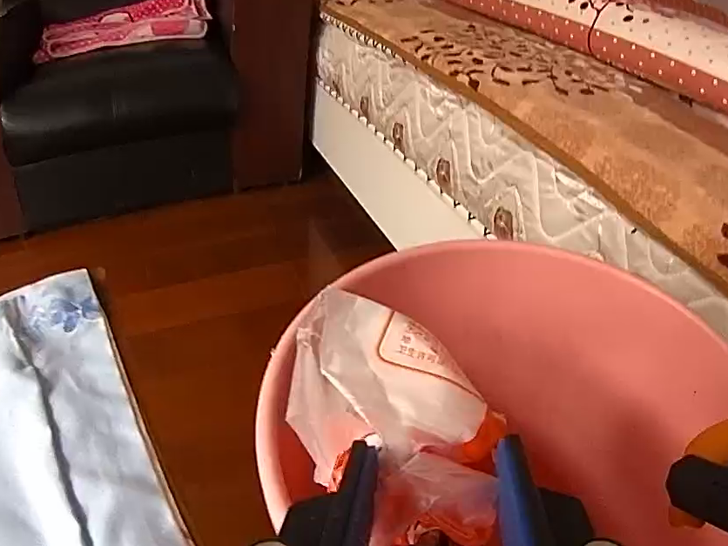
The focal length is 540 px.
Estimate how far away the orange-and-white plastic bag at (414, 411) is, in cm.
13.8
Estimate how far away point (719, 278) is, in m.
0.42
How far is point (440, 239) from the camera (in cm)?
85.3
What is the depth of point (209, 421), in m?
0.78
